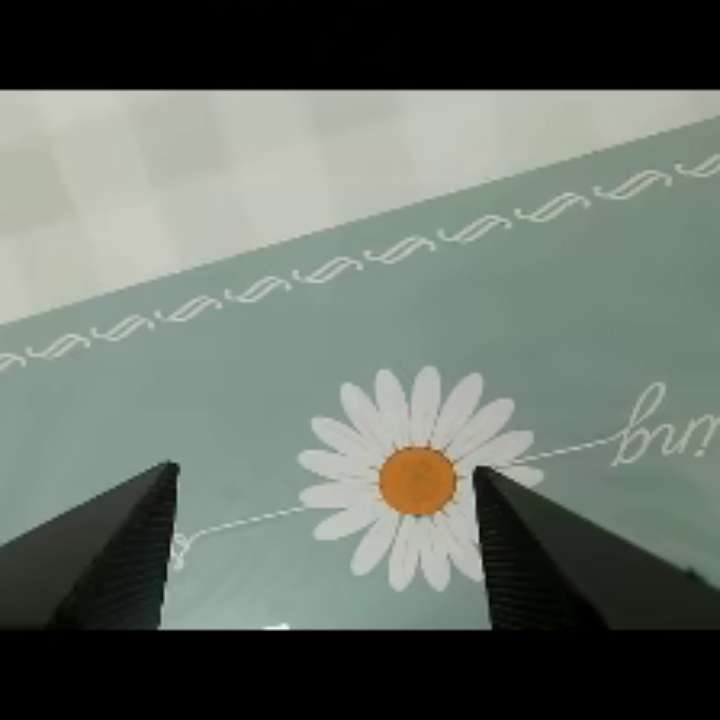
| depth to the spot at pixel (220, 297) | 36.6 cm. |
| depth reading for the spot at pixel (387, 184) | 34.6 cm. |
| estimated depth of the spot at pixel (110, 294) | 37.0 cm. |
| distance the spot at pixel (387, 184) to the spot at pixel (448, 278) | 5.1 cm. |
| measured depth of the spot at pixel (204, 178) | 35.1 cm. |
